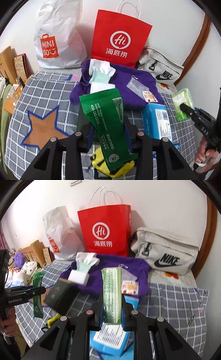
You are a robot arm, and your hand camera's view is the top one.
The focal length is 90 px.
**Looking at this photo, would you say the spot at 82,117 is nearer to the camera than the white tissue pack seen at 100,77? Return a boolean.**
true

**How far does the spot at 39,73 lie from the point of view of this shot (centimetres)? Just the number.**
28.1

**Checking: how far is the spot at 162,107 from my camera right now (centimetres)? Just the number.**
25.9

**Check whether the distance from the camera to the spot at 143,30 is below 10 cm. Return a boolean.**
false

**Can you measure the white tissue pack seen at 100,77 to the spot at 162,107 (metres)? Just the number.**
0.248

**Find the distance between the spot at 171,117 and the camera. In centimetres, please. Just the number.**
30.6

